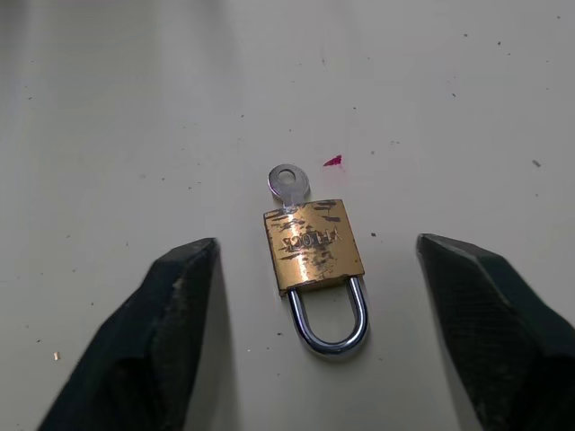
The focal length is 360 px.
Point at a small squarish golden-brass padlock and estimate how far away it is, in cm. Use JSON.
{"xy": [310, 237], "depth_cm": 9.9}
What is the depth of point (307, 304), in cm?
9.8
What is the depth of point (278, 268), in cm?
9.7
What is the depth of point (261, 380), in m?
0.09
